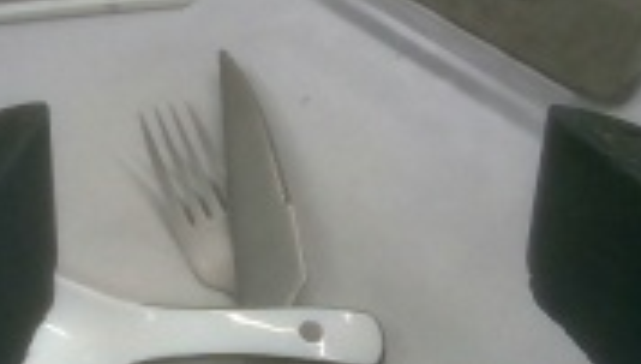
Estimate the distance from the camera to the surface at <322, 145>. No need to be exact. 270 mm
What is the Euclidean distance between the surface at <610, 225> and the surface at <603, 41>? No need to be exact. 179 mm
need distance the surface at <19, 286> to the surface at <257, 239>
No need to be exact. 154 mm
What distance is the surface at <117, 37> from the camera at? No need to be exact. 303 mm
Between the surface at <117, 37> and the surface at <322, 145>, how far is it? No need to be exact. 99 mm
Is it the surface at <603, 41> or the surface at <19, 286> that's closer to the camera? The surface at <19, 286>
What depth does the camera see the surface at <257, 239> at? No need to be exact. 238 mm
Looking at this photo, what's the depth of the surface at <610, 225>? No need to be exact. 90 mm
